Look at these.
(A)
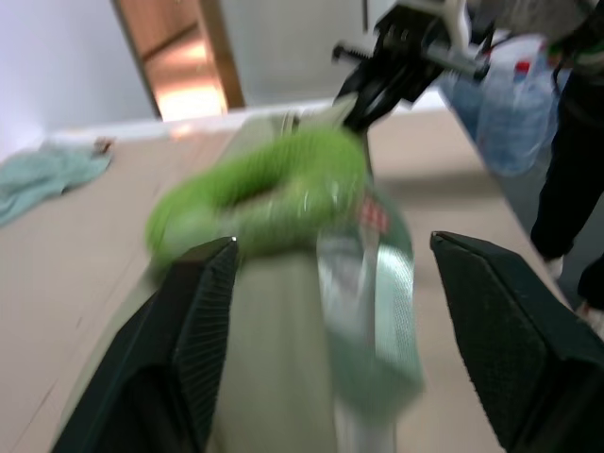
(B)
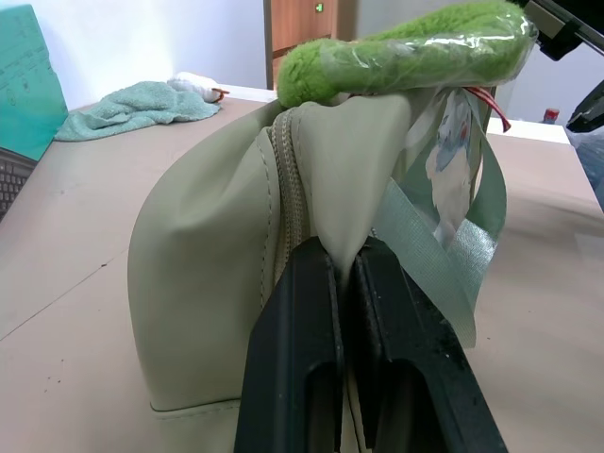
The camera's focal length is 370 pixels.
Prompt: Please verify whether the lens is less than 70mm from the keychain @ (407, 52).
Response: no

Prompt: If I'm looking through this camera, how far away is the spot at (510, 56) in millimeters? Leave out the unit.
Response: 105

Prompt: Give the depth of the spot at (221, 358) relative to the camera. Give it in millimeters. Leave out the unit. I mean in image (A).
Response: 80

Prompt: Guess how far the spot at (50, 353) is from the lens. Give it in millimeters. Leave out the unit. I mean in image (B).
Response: 229

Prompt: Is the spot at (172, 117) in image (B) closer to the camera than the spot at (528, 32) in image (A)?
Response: no

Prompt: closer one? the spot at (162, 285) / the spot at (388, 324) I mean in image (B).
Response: spot at (388, 324)

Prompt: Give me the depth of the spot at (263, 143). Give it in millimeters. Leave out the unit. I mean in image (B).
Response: 99

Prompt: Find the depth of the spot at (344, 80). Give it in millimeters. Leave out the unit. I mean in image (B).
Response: 104

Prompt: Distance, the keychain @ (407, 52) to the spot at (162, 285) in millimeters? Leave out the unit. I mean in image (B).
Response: 91

